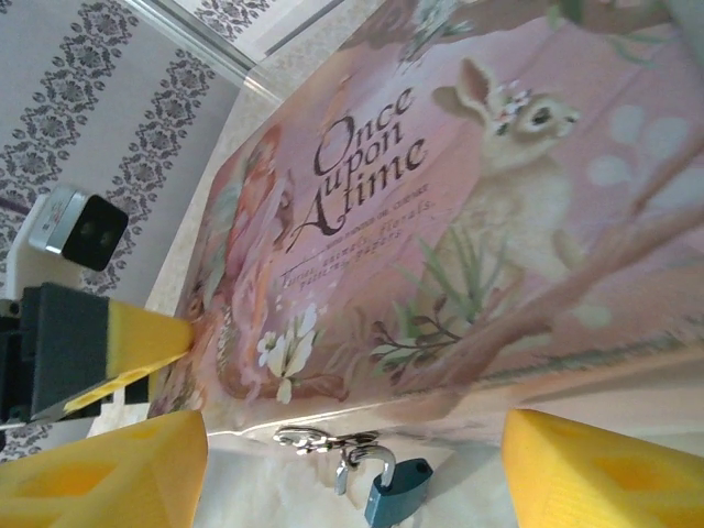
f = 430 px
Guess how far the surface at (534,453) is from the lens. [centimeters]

Looks like 8.0 cm.

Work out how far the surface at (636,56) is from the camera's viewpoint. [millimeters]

It's about 87 mm away.

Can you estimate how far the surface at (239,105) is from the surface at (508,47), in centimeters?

The distance is about 63.2 cm.

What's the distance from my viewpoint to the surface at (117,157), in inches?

Around 26.4 in.

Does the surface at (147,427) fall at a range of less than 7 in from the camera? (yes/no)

yes

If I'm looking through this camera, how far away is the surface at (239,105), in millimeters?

Somewhere near 676 mm.

